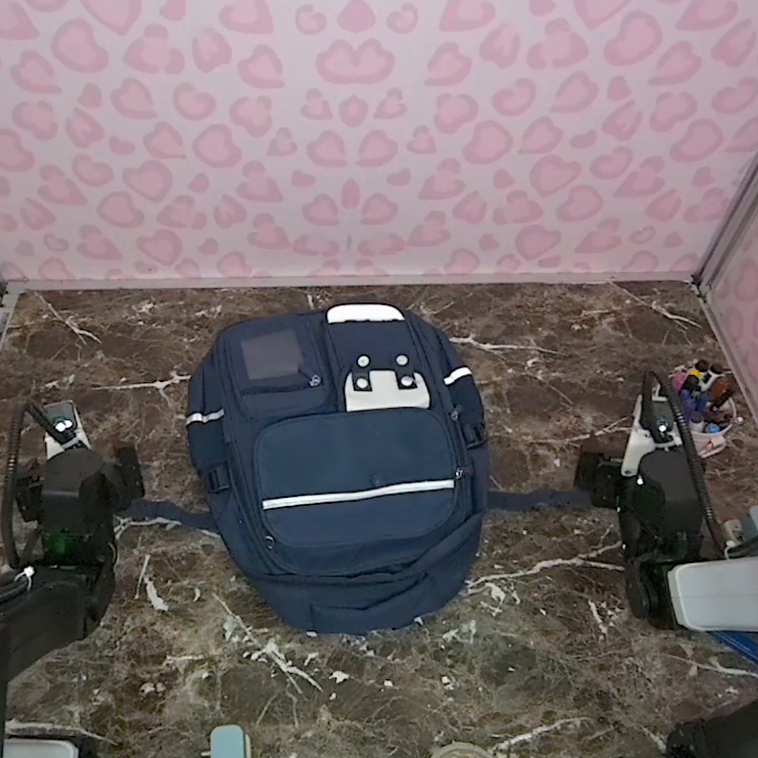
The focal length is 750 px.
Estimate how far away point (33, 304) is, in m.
1.210
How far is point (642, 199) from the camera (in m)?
1.151
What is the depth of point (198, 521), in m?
0.962
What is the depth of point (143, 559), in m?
0.933
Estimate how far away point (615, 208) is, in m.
1.165
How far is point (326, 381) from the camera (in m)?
0.970
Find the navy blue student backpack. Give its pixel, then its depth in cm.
(341, 450), 90.9 cm
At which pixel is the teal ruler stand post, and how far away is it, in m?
(232, 749), 0.741 m
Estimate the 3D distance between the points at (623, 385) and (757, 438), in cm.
18.5
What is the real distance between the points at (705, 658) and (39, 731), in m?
0.745
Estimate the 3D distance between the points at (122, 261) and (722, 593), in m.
0.969
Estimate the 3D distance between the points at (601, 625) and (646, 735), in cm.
11.8
